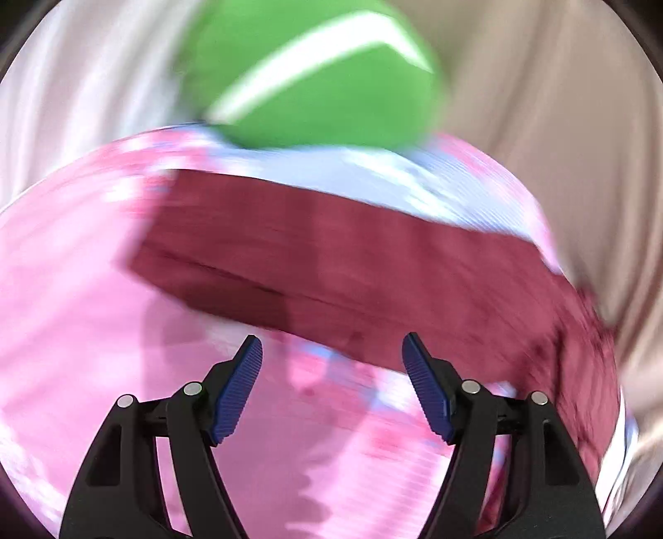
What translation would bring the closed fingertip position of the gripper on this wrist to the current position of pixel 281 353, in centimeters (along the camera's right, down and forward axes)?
(-3.0, 1.4, 1.8)

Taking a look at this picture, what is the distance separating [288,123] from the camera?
0.721 ft

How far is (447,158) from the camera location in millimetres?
255

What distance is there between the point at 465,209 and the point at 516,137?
0.549ft

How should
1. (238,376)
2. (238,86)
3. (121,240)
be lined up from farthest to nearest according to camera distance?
(238,86) → (121,240) → (238,376)

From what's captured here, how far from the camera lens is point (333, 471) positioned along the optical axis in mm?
117

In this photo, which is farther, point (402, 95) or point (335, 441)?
point (402, 95)

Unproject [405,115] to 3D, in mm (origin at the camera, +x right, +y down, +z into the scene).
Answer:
(89, -188, 253)

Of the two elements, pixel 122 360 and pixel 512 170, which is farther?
pixel 512 170

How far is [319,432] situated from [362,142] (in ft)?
0.877

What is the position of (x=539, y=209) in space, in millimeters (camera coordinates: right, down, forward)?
(292, -89, 262)

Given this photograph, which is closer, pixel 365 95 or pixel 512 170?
pixel 365 95

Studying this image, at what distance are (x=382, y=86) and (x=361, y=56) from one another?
0.140 feet

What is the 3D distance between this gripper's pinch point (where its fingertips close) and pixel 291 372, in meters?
0.038

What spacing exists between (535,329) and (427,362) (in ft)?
0.616

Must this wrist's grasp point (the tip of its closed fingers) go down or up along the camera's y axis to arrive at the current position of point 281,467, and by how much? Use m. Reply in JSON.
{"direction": "down", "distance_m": 0.074}

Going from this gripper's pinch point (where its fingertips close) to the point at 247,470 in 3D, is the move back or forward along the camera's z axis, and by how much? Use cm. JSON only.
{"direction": "back", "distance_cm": 2.6}

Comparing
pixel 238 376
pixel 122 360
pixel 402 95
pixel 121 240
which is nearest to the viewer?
pixel 238 376

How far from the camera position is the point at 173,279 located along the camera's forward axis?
14.9cm

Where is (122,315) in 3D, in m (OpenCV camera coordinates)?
(-0.135, 0.027, 0.123)

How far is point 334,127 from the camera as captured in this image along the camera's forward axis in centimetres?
23.1

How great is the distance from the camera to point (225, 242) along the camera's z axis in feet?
0.556

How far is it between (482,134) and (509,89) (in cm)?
8.6

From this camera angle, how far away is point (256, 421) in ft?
0.401

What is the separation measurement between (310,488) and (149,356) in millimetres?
121

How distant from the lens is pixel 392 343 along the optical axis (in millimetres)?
159

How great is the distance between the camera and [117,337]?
11.5 centimetres
